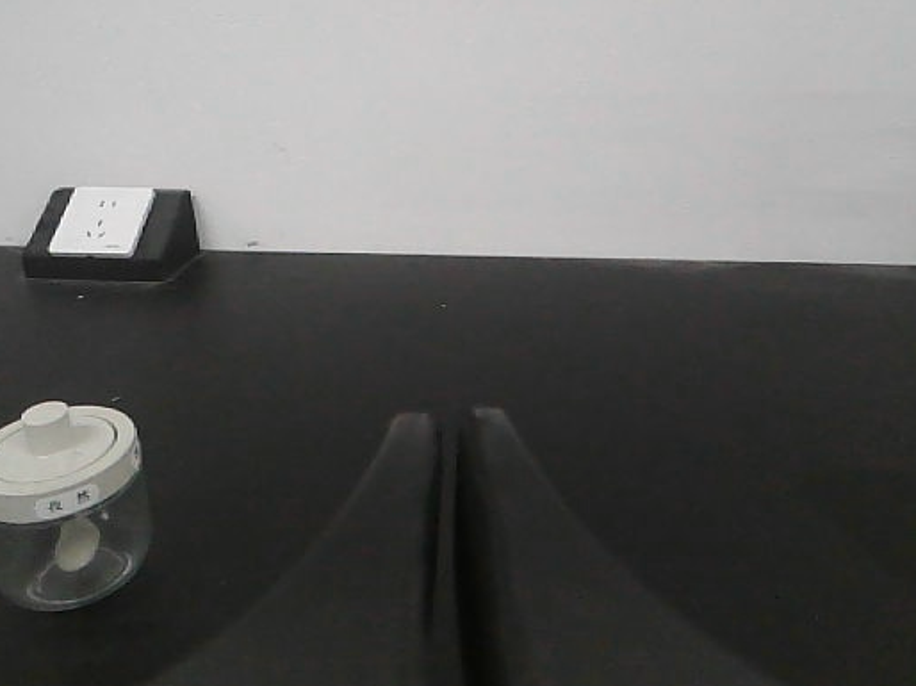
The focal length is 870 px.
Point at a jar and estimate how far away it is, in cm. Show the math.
Pixel: (57, 505)
Edge pixels: (38, 403), (89, 605)
Size in pixels = sqrt((89 - 38)^2 + (605 - 403)^2) = 208 px
Physical size ≈ 10.7 cm
Depth = focal length * physical size / size in pixels = 870 * 10.7 / 208 = 44.8 cm
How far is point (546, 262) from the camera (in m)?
0.89
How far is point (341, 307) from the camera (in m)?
0.80
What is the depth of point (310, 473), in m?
0.56
